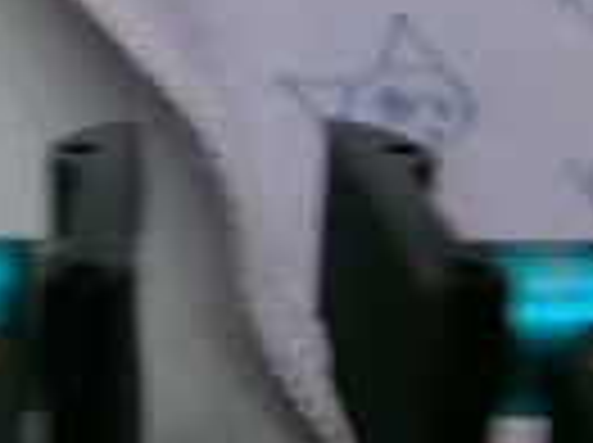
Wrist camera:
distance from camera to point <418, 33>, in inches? 6.7 inches
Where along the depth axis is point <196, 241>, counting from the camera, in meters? 0.120 meters
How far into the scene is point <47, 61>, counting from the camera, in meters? 0.141 meters
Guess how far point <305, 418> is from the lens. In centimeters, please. 11.9 centimeters
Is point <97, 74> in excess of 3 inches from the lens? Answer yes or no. yes
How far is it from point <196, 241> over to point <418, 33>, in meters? 0.070 meters
